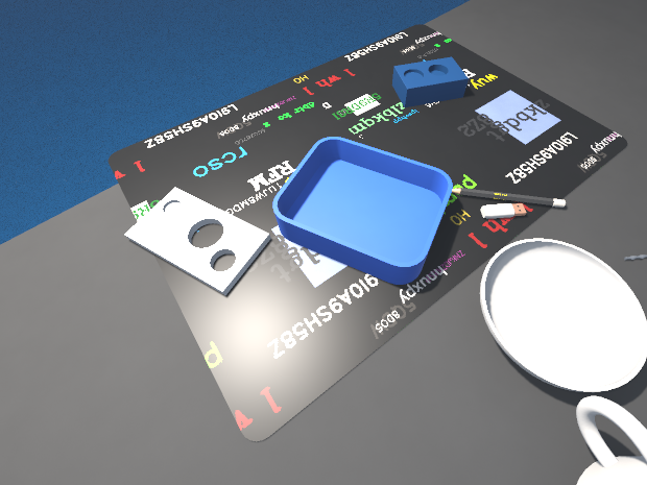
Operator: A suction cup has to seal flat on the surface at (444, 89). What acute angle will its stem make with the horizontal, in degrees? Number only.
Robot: 0
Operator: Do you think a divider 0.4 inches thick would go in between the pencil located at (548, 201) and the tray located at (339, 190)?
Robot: no
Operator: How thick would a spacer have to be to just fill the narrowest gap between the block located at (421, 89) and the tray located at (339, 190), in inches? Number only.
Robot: 4.6
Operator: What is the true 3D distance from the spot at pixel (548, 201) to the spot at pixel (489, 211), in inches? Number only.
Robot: 2.5
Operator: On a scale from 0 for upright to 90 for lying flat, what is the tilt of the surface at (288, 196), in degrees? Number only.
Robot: 1
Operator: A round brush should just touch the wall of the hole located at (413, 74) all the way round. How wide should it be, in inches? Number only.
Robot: 1.0
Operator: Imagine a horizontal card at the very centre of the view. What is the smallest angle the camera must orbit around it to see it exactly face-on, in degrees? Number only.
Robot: 31
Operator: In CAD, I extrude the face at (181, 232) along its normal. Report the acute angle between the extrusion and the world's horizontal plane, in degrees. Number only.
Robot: 90
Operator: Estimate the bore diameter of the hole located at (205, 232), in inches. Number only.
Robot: 1.3
